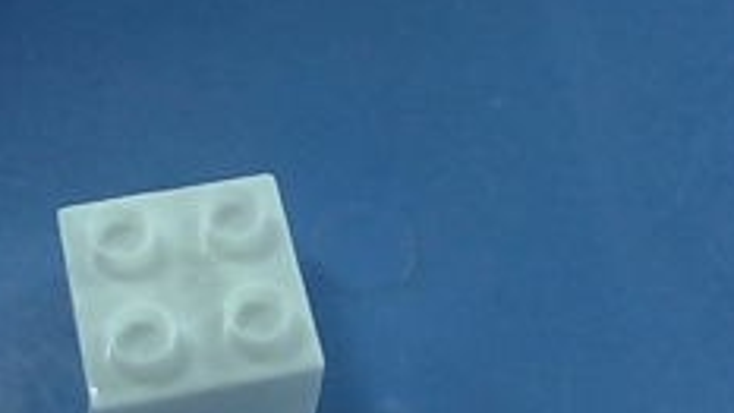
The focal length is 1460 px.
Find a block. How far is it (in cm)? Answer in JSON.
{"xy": [203, 348], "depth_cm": 19.7}
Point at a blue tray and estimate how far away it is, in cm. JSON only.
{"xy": [697, 52], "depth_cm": 25.8}
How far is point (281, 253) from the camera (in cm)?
20.7
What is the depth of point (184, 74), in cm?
24.7
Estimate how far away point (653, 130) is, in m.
0.248
